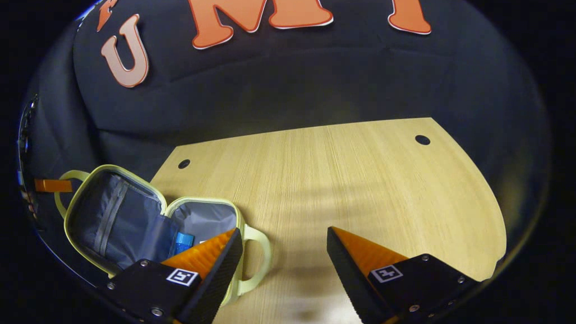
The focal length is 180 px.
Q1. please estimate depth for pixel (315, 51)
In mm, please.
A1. 376 mm.

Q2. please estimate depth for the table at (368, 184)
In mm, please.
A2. 397 mm.

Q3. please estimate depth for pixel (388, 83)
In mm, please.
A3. 436 mm.

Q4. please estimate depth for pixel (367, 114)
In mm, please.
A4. 544 mm.

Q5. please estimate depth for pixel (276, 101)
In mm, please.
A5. 519 mm.

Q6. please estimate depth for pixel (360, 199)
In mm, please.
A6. 371 mm.

